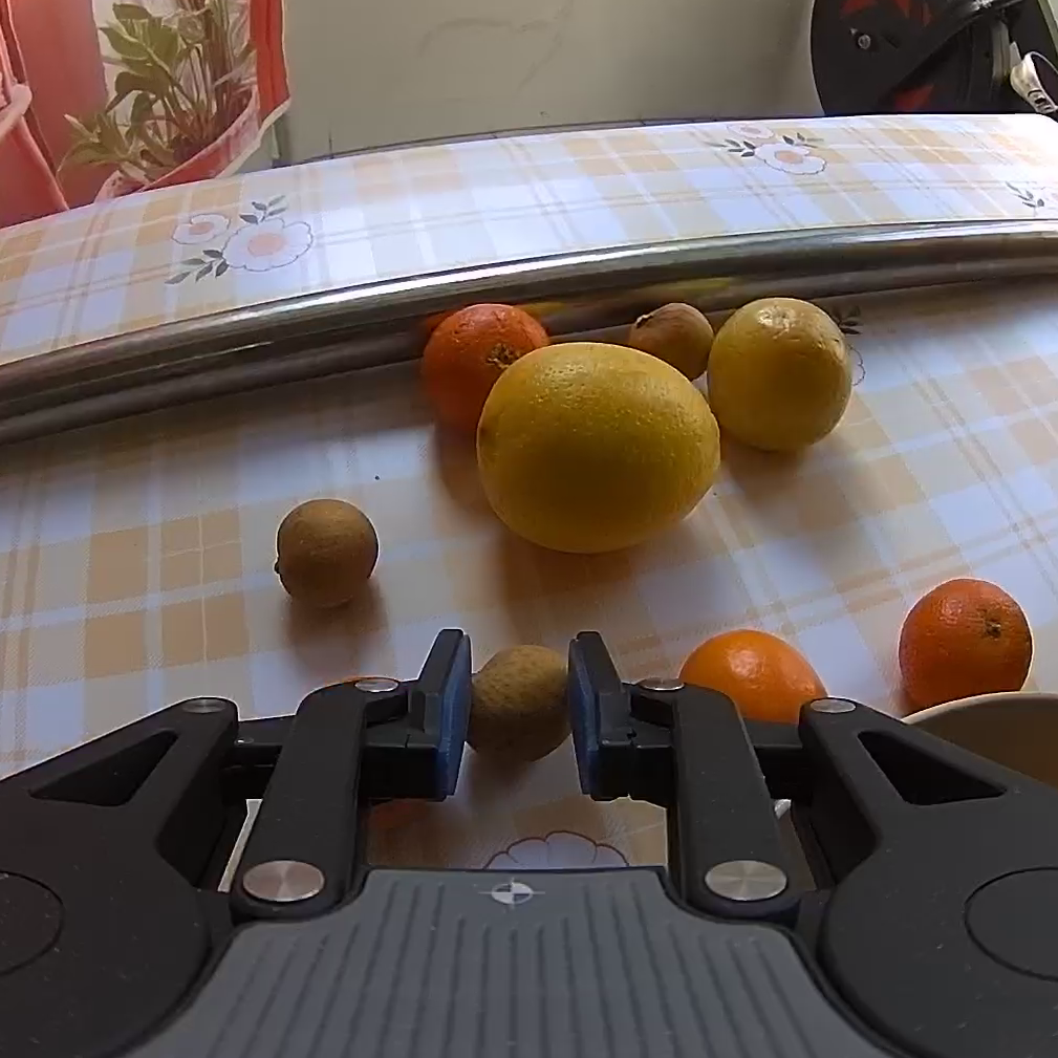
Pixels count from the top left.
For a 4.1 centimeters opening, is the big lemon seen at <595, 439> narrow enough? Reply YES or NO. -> NO.
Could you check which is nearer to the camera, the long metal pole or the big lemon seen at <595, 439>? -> The big lemon.
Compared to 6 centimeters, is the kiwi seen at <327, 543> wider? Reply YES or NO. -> NO.
